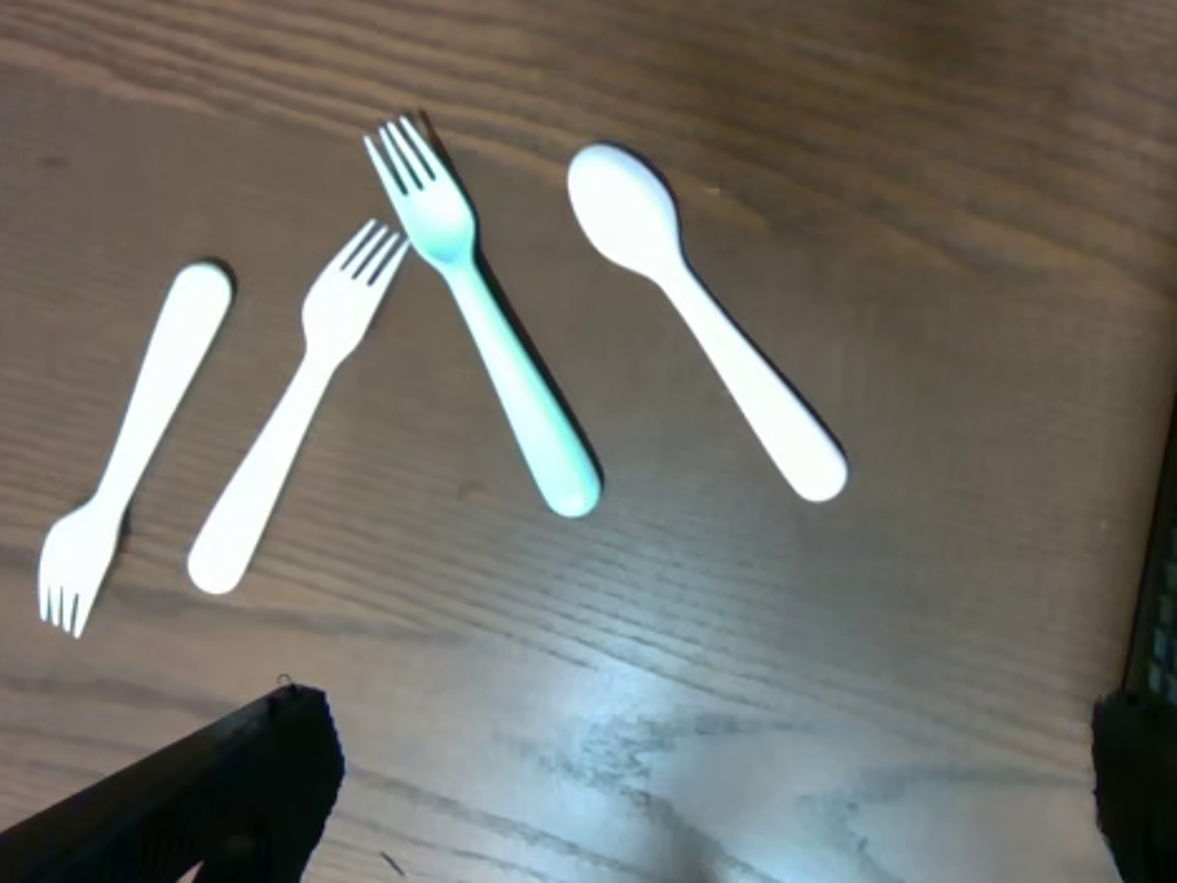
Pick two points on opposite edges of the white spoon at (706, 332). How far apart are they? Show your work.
Physical span ≈ 15.9 cm
Opposite edges: (584, 149), (818, 500)
Span in pixels = sqrt((818 - 584)^2 + (500 - 149)^2) = 422 px
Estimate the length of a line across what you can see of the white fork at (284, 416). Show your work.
Physical span ≈ 16.0 cm
Opposite edges: (199, 588), (379, 228)
Span in pixels = sqrt((379 - 199)^2 + (588 - 228)^2) = 402 px
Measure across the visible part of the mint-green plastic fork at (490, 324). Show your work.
Physical span ≈ 16.7 cm
Opposite edges: (389, 121), (585, 513)
Span in pixels = sqrt((585 - 389)^2 + (513 - 121)^2) = 438 px
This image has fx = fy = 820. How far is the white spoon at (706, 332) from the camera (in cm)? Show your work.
Depth = focal length * physical span / span in pixels = 820 * 15.9 / 422 = 30.9 cm
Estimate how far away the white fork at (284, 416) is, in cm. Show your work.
Depth = focal length * physical span / span in pixels = 820 * 16.0 / 402 = 32.6 cm
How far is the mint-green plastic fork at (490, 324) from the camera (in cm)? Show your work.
Depth = focal length * physical span / span in pixels = 820 * 16.7 / 438 = 31.3 cm
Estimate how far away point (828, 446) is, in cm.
30.9
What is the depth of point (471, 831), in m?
0.327
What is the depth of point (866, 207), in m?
0.306
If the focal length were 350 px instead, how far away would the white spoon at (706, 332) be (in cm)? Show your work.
Depth = focal length * physical span / span in pixels = 350 * 15.9 / 422 = 13.2 cm
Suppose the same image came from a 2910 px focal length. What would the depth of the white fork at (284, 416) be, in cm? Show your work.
Depth = focal length * physical span / span in pixels = 2910 * 16.0 / 402 = 115.8 cm
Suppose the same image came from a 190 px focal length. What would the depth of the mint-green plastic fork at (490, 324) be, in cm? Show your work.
Depth = focal length * physical span / span in pixels = 190 * 16.7 / 438 = 7.2 cm
